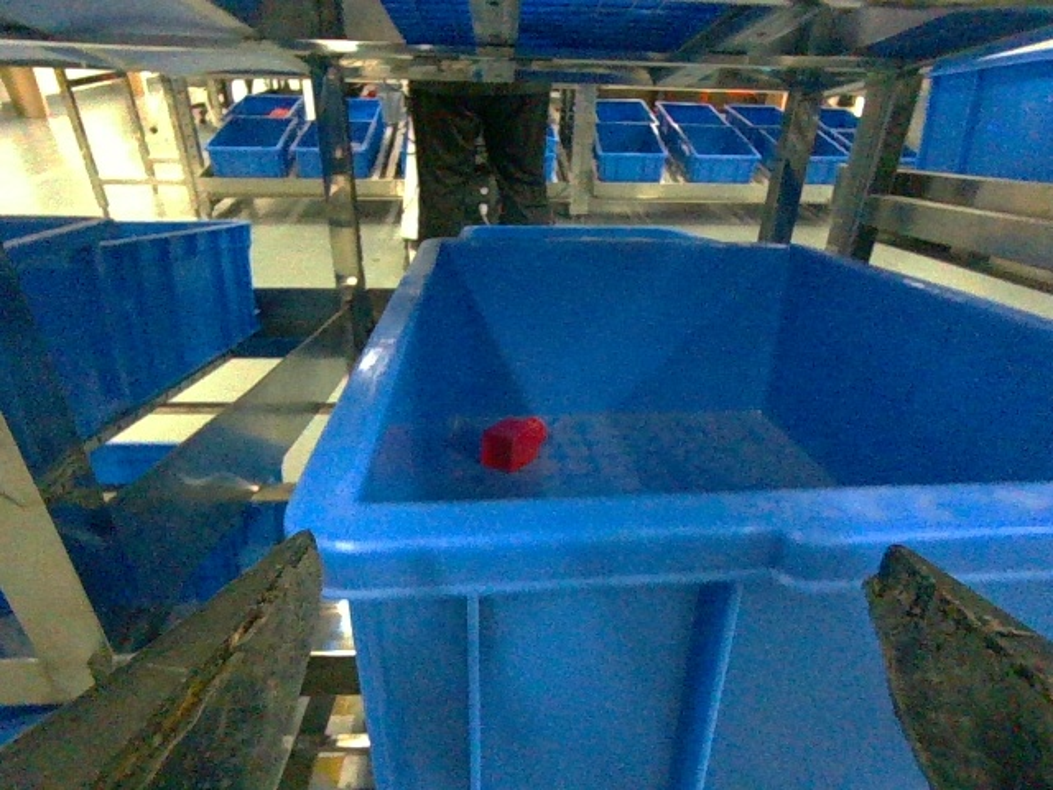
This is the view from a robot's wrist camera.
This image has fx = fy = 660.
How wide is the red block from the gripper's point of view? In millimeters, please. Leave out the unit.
55

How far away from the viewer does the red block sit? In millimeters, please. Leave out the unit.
537

